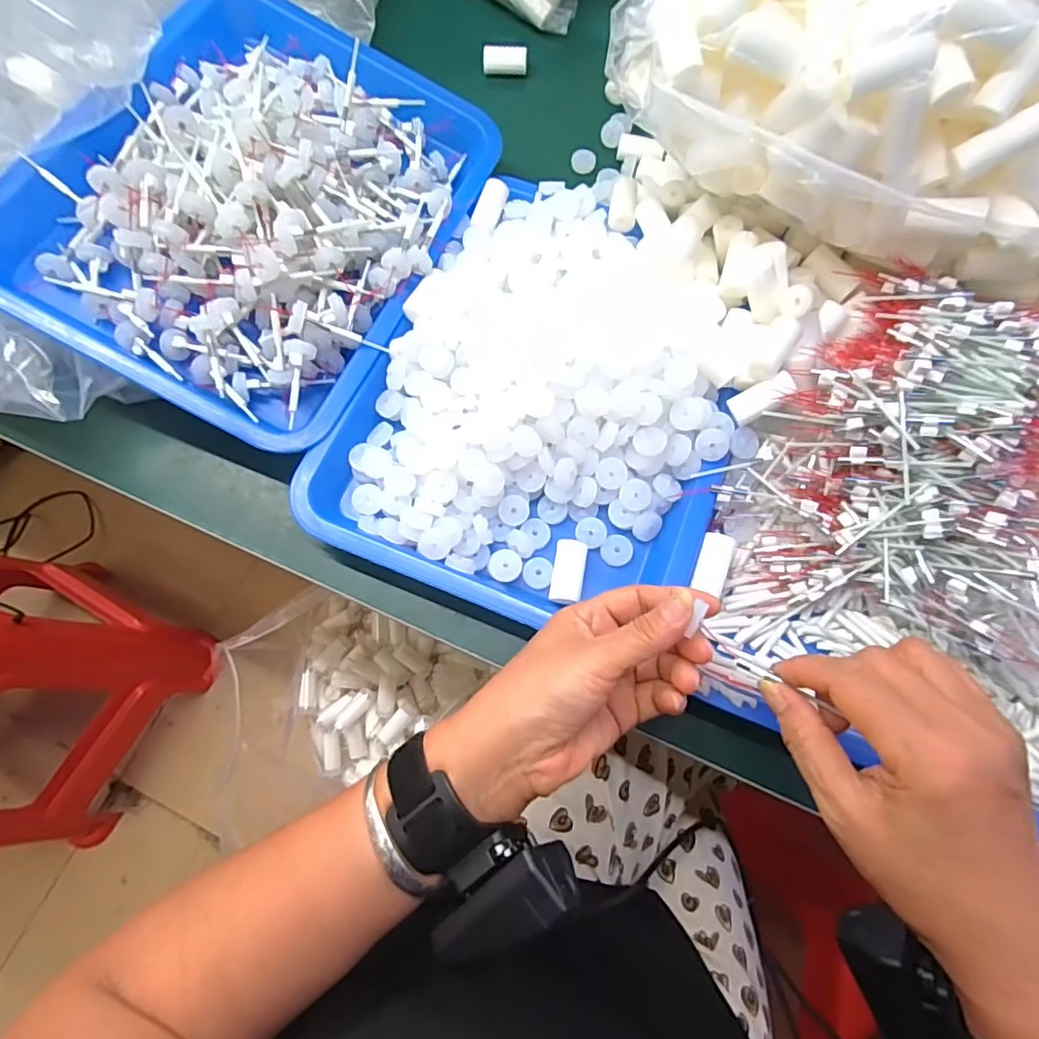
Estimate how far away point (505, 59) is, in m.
0.520
